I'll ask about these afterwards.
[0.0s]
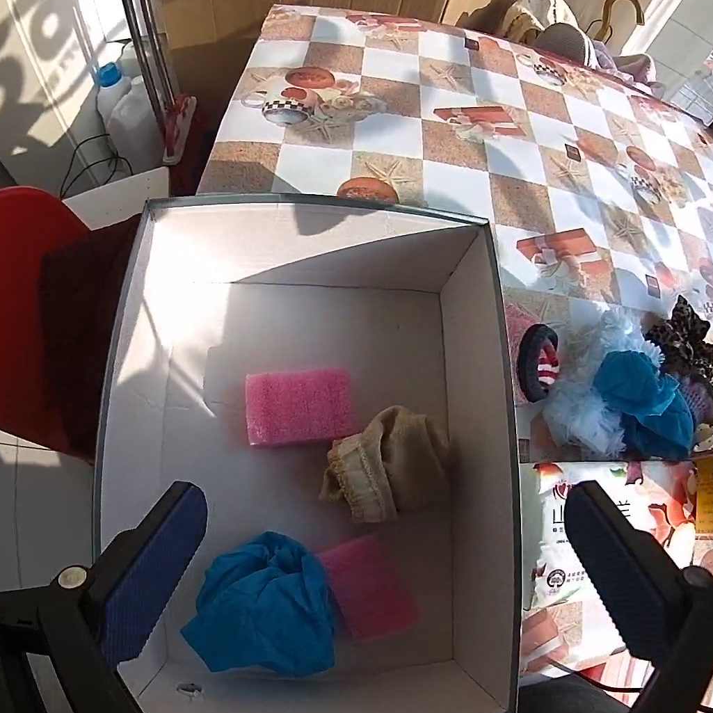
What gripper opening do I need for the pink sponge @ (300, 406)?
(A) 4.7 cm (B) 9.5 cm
(A)
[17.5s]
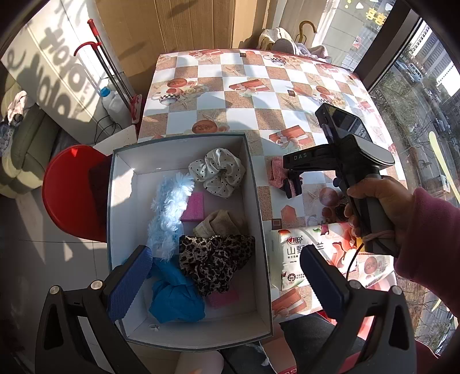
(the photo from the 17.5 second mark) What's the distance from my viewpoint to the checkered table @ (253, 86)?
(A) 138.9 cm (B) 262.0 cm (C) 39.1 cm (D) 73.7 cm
(C)
